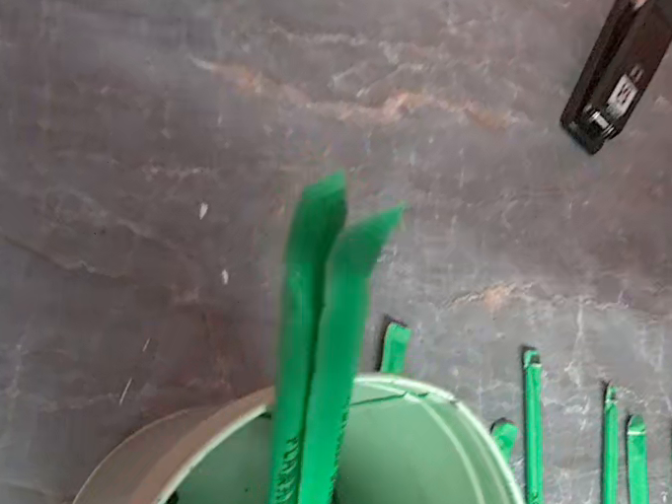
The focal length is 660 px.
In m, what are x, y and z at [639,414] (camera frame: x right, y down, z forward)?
(0.188, 0.095, 0.381)

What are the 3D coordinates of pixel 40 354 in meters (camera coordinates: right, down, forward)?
(-0.105, 0.036, 0.286)

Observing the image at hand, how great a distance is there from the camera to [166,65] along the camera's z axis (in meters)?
0.326

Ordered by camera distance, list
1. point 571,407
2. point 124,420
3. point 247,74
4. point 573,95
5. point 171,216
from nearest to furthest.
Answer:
point 124,420, point 171,216, point 247,74, point 571,407, point 573,95

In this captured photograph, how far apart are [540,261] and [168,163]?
0.668ft

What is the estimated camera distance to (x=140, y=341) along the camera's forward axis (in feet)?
0.979

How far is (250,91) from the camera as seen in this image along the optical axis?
13.26 inches

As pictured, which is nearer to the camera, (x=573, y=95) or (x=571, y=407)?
(x=571, y=407)

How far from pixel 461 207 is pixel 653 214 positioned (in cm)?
15.6

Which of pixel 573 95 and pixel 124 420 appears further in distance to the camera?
pixel 573 95

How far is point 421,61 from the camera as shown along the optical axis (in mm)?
377

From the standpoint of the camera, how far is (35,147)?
0.987 ft

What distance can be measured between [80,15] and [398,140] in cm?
15.0

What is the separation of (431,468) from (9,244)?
0.185 metres

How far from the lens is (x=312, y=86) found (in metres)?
0.349

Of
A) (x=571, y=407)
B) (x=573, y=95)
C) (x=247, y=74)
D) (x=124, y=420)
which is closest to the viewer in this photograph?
(x=124, y=420)

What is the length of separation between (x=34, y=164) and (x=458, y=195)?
19.5 cm

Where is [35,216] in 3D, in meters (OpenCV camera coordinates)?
(-0.111, -0.013, 0.296)

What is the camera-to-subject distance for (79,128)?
308 millimetres

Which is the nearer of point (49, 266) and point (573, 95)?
point (49, 266)

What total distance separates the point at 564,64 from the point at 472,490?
317mm

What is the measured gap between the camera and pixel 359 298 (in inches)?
4.76

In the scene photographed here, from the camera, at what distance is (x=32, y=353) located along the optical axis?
0.285 metres
